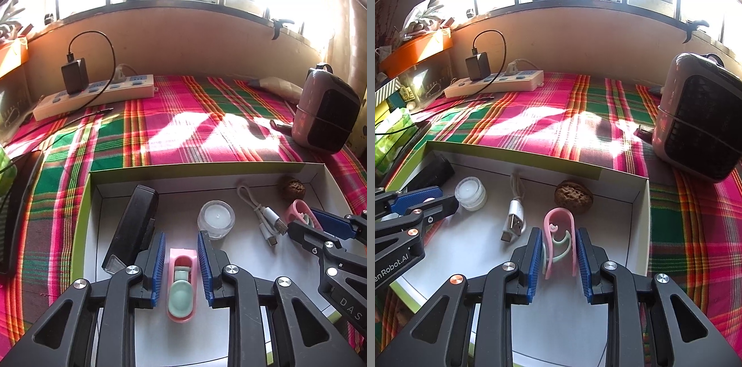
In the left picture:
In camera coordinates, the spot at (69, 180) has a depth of 15.7 cm.
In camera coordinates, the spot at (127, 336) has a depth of 3.9 cm.
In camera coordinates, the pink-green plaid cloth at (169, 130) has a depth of 21.6 cm.
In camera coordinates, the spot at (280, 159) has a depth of 20.2 cm.
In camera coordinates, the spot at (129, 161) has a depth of 17.7 cm.
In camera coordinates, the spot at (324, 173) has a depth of 15.2 cm.
